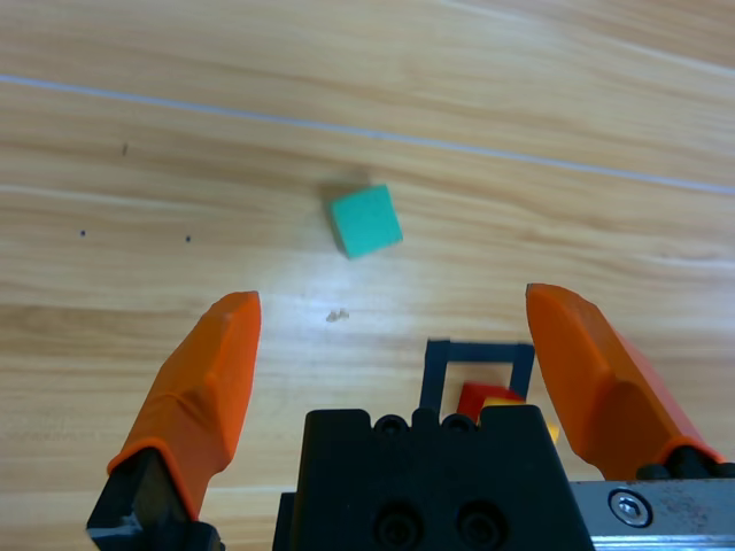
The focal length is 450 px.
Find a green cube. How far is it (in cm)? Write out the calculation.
Pixel: (363, 217)
Edge pixels: (336, 232), (395, 211)
Apparent span = √((395 − 336)² + (232 − 211)²) = 63 px
Physical span ≈ 4.2 cm
Depth = focal length × physical span ÷ apparent span = 450 × 4.2 ÷ 63 = 30.0 cm
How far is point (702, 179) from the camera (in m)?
0.402
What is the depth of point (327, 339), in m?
0.352
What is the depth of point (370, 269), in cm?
34.9
